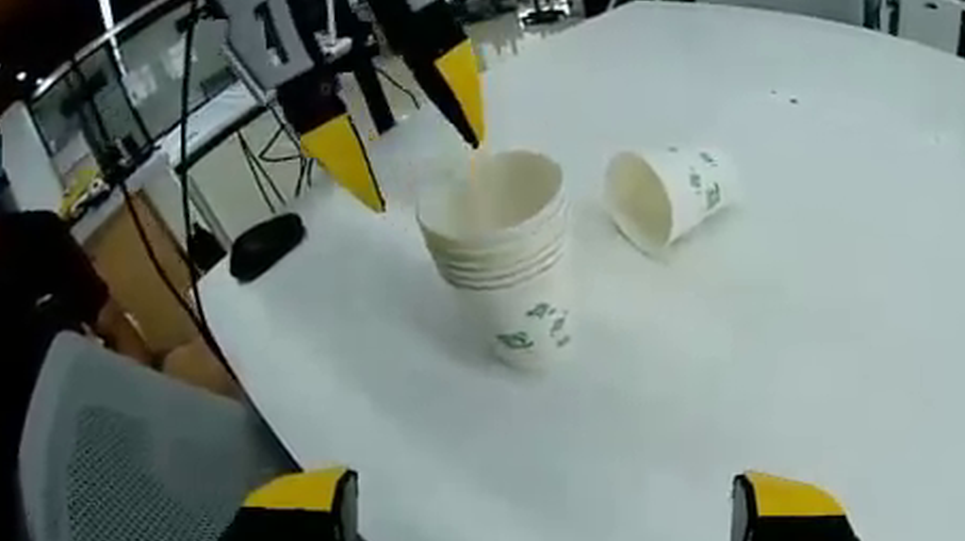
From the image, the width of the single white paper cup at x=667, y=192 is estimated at 6.7 centimetres.
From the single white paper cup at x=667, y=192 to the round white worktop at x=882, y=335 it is 17.7 centimetres.
